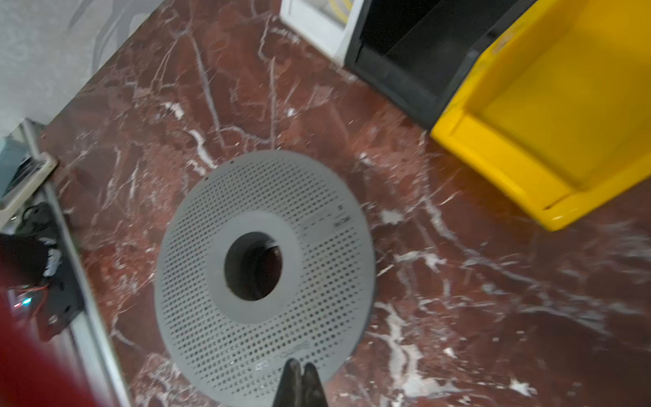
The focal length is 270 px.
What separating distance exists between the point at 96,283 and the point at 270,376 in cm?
30.3

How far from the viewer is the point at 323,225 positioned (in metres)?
0.22

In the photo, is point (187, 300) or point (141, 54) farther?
point (141, 54)

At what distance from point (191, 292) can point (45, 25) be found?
21.93 inches

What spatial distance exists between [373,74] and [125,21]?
1.755 ft

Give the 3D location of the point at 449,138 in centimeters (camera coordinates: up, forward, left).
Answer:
(5.3, 25.6, -10.7)

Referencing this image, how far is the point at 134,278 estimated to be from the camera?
0.32 metres

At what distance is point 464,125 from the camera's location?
0.817 ft

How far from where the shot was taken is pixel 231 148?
349 millimetres

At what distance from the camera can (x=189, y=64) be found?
16.42 inches

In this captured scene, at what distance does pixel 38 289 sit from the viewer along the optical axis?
0.33m

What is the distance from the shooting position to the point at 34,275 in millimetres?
316

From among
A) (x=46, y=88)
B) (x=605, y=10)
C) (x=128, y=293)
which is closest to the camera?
(x=605, y=10)

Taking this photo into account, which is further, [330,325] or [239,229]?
[239,229]

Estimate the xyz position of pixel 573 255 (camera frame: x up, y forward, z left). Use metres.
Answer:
(-0.040, 0.242, -0.197)

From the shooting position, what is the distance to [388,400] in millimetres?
232

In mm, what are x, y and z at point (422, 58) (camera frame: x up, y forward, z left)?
(149, 324, -105)

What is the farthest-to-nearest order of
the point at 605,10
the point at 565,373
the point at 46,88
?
1. the point at 46,88
2. the point at 605,10
3. the point at 565,373

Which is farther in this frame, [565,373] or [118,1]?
[118,1]

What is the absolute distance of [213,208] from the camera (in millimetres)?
247

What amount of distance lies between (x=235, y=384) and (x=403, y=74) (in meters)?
0.29

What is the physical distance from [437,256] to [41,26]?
699 mm

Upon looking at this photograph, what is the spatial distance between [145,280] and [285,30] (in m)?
0.37
